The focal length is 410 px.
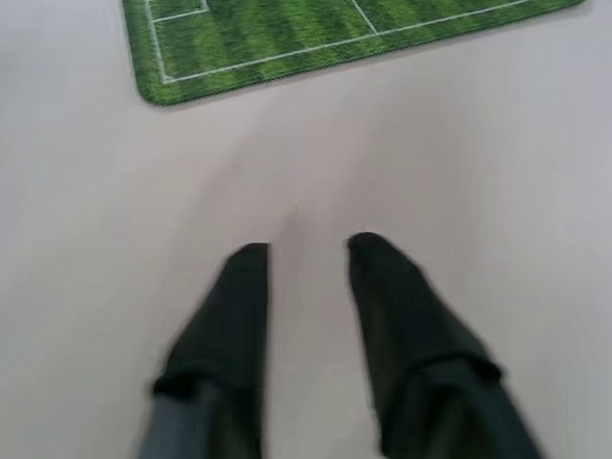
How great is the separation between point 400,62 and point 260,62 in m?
0.06

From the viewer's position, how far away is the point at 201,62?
0.561 ft

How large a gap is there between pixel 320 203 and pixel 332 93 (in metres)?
0.05

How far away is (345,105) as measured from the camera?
0.17 m

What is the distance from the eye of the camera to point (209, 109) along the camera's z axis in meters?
0.16

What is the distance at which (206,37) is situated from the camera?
17.9 cm

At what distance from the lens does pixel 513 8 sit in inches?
8.05

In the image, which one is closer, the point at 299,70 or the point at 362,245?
the point at 362,245

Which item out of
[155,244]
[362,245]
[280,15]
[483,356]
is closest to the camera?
[483,356]

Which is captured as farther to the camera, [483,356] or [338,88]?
[338,88]

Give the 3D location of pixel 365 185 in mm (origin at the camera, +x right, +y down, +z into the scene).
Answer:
(21, -16, 147)

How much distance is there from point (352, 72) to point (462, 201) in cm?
7.3

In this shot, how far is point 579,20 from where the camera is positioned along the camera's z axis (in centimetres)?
20.3

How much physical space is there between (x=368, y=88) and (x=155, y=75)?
3.51 inches

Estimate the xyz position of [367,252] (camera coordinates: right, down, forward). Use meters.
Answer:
(0.013, 0.005, 0.086)

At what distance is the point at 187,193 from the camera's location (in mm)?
143

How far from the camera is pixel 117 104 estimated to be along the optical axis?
16.2 centimetres

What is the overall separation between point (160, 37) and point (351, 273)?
15.0cm

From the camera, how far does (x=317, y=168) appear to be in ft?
0.49

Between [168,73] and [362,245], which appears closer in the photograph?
[362,245]

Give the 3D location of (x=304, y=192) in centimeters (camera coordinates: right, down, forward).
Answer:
(-0.1, -1.3, 14.4)

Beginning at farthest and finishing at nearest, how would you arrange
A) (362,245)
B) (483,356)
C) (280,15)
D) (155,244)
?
(280,15), (155,244), (362,245), (483,356)

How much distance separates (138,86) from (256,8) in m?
0.07
